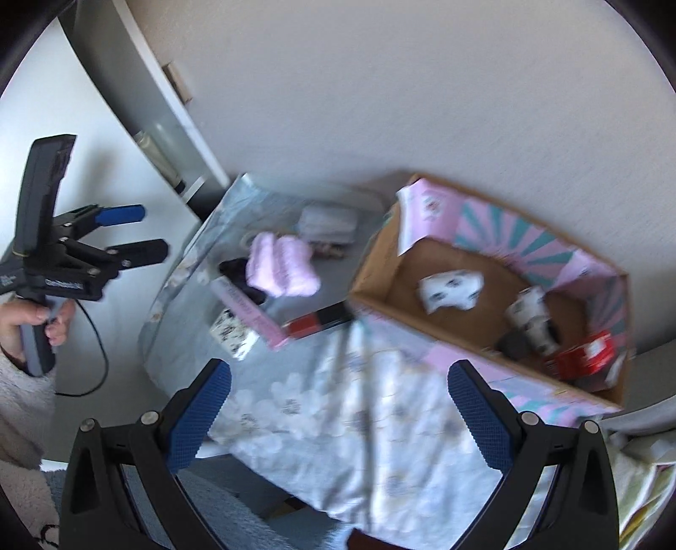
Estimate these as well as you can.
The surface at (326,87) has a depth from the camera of 8.4in.
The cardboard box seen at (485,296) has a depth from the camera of 11.2in.
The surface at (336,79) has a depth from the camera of 7.9in.
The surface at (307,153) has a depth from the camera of 12.6in.
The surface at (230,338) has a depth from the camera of 12.4in.
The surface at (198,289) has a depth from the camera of 14.8in.
